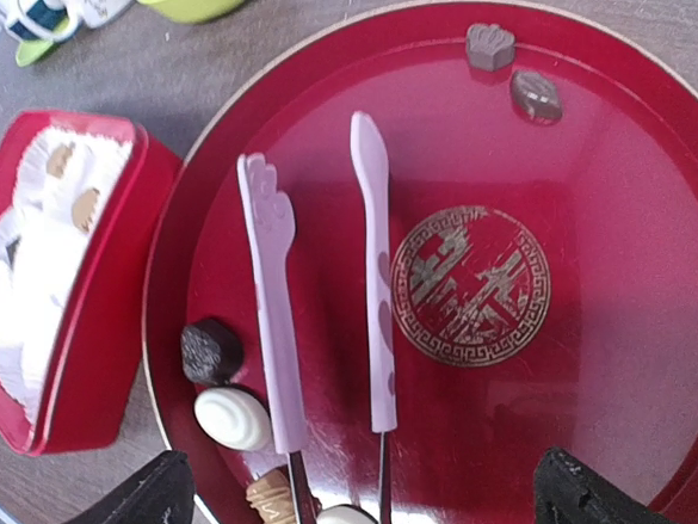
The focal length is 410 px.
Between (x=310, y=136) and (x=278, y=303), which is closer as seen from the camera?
(x=278, y=303)

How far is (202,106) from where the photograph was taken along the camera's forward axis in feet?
0.788

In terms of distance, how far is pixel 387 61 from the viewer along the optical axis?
20.7 cm

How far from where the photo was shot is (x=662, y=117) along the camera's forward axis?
157 millimetres

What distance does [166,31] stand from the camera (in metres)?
0.283

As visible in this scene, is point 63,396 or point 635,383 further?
point 63,396

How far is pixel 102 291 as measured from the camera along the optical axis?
168 millimetres

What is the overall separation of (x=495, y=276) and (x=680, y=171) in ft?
0.380

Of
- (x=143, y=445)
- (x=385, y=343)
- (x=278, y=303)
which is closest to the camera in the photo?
(x=385, y=343)

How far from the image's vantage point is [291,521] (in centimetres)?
14.4

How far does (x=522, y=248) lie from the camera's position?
0.536 ft

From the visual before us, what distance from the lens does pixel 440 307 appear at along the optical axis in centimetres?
16.6

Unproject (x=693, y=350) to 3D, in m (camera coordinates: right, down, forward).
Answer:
(0.152, 0.039, 0.130)

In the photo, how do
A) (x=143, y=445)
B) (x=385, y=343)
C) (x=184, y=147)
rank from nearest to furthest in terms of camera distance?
(x=385, y=343)
(x=143, y=445)
(x=184, y=147)

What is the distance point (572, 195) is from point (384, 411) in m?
0.125

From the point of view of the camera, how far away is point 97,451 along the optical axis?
19.6cm

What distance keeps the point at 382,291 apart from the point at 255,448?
0.304ft

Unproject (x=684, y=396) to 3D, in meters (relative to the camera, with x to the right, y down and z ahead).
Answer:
(0.146, 0.059, 0.127)

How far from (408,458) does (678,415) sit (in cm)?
12.2

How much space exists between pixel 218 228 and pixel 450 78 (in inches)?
5.75

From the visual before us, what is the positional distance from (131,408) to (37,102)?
358 mm

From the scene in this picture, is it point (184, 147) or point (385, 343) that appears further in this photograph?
point (184, 147)

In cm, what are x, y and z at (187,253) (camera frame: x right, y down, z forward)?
(-8.4, -0.4, 20.1)
